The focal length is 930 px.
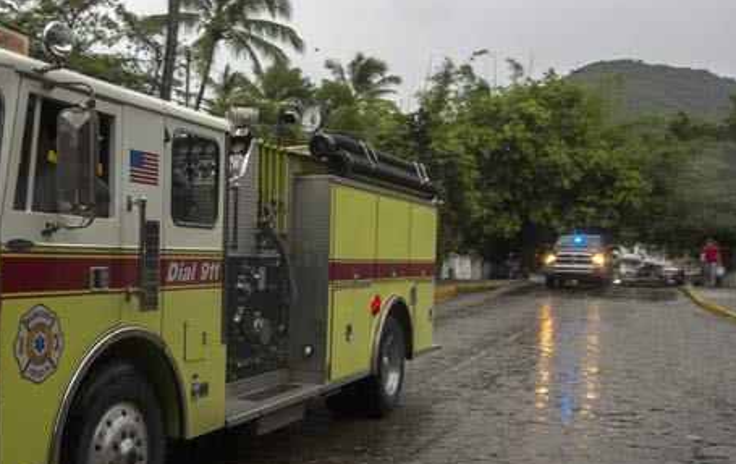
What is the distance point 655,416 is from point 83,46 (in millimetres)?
15589

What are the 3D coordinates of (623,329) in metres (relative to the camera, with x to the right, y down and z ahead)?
(4.78, 1.89, 18.58)

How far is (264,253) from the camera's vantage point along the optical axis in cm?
694

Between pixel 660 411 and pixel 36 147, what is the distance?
292 inches

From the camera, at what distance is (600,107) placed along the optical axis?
4096 centimetres

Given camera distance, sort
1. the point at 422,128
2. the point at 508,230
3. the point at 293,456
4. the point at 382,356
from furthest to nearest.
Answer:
the point at 508,230 → the point at 422,128 → the point at 382,356 → the point at 293,456

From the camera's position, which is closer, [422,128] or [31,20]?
[31,20]

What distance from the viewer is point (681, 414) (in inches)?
374

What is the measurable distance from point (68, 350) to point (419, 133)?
1000 inches

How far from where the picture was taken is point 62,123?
395cm

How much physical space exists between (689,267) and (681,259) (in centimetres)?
184

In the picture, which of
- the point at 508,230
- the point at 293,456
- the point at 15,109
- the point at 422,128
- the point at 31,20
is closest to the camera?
the point at 15,109

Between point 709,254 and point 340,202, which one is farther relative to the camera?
point 709,254

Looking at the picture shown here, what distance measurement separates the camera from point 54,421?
160 inches

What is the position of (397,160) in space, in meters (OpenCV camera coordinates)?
(0.25, -0.66, 8.93)

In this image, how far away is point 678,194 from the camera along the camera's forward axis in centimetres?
4539

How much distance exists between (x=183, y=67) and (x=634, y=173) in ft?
59.4

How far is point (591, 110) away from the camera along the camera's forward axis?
3926cm

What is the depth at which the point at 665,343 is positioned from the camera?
16.2 meters

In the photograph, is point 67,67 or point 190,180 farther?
point 190,180

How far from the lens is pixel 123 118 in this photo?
4778 mm

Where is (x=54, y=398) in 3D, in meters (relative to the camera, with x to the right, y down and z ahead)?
(-1.45, 0.77, 4.09)

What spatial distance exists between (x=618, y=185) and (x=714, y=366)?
24344 mm
